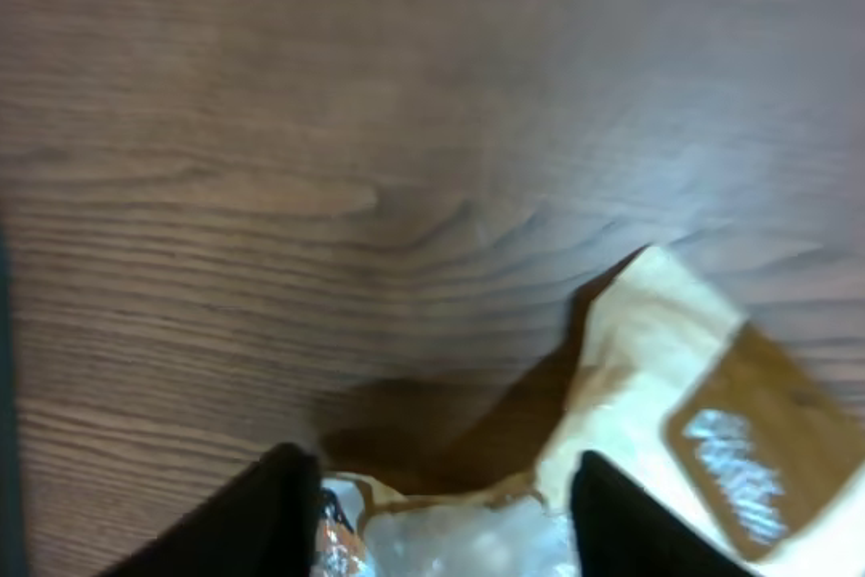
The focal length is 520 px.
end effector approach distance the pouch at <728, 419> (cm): 6.6
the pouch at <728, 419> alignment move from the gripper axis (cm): right 9.7, then down 4.3
